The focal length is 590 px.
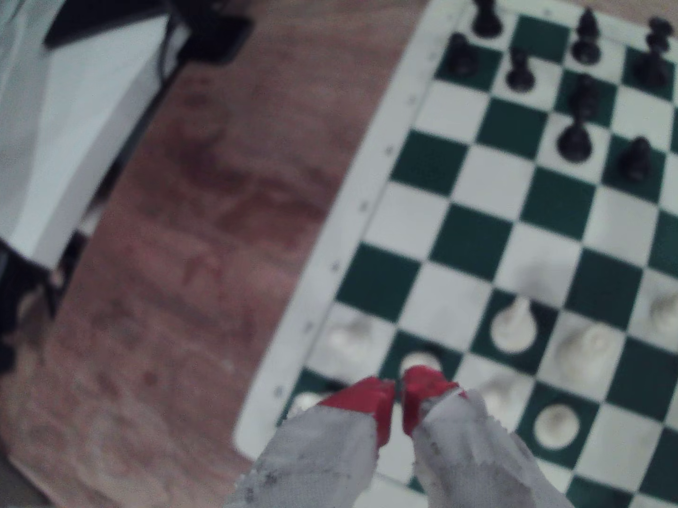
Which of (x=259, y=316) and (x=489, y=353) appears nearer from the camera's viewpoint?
(x=489, y=353)

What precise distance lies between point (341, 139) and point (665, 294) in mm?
190

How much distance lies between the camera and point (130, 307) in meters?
0.32

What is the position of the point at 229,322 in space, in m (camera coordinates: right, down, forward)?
(-0.057, 0.035, 0.297)

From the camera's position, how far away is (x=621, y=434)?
9.22 inches

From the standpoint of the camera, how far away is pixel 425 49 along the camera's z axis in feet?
1.02

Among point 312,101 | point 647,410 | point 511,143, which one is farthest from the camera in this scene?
point 312,101

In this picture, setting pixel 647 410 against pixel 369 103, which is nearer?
pixel 647 410

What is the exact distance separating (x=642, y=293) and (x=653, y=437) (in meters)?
0.07

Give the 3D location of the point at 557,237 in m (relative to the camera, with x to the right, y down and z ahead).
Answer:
(0.106, -0.008, 0.267)

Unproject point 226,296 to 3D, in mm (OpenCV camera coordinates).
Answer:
(-59, 22, 302)

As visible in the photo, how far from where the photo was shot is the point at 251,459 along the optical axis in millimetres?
277

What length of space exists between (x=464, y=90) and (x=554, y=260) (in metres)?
0.10

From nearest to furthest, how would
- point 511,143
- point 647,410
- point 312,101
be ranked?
point 647,410 < point 511,143 < point 312,101

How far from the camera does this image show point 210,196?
0.32 m

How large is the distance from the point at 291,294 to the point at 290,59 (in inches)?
5.65

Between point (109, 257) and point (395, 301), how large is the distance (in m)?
0.17

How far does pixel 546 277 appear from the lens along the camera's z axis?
0.865ft

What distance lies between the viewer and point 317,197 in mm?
304

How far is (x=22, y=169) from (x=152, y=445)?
225mm

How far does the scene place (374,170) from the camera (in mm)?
300

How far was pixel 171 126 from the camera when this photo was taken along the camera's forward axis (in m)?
0.34
